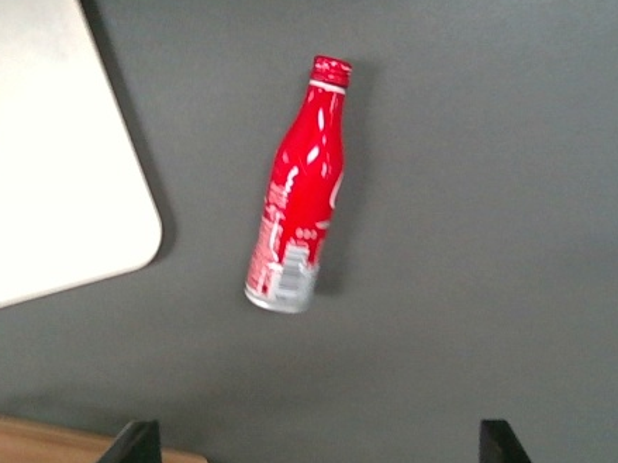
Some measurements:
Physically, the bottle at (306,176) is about 18.6cm in length.
